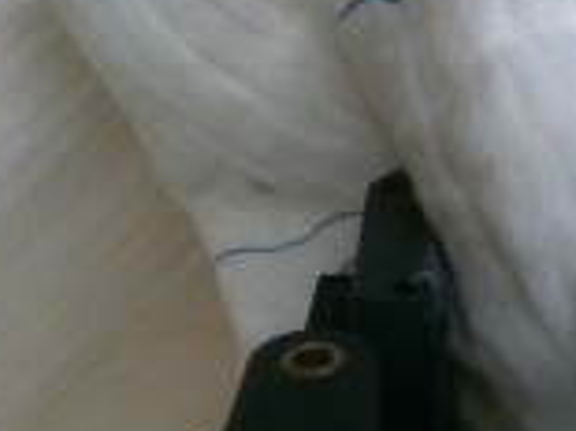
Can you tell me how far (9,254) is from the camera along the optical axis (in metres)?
0.167

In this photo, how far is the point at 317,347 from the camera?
0.074m

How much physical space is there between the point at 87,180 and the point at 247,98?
80 mm

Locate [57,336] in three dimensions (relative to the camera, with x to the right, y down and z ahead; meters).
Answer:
(-0.043, 0.023, 0.167)

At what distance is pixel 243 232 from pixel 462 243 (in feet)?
0.129

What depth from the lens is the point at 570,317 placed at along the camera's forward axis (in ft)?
0.267

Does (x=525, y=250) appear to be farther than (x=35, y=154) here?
No

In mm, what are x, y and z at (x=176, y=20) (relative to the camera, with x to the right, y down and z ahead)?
(-13, -23, 99)

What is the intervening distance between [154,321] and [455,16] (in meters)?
0.110

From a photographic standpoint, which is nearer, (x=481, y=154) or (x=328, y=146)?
(x=481, y=154)

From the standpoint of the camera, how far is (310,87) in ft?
0.320

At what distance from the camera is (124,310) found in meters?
0.171

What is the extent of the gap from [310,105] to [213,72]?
0.012 metres

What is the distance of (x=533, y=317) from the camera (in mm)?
82

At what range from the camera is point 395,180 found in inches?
3.93

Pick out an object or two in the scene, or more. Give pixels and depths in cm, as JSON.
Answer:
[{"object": "cloth", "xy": [470, 39], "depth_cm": 7.9}]

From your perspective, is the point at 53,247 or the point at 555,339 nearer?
the point at 555,339

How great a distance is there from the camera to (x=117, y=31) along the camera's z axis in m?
0.102
